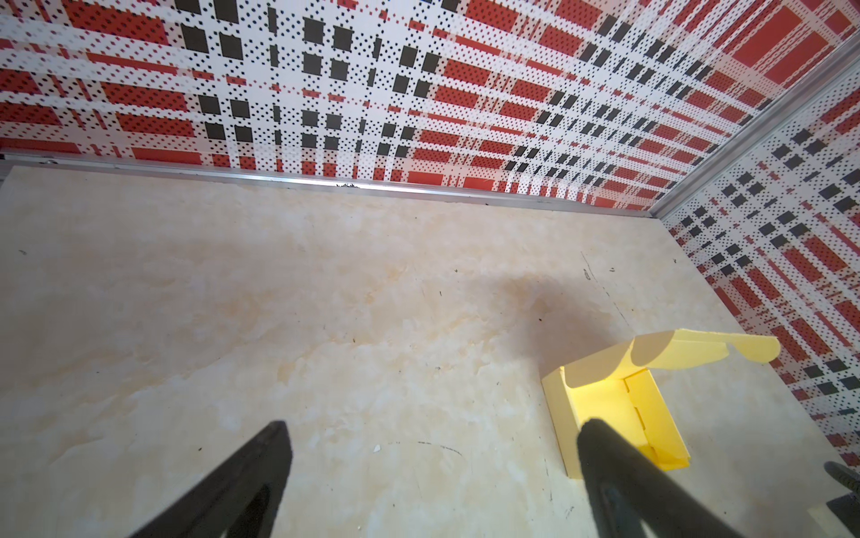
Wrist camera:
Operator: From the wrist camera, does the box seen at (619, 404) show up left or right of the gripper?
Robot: right
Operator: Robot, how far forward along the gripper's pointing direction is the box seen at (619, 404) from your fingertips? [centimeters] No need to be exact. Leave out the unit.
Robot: 22
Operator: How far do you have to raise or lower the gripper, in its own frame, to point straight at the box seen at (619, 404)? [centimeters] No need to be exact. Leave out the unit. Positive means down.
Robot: 24
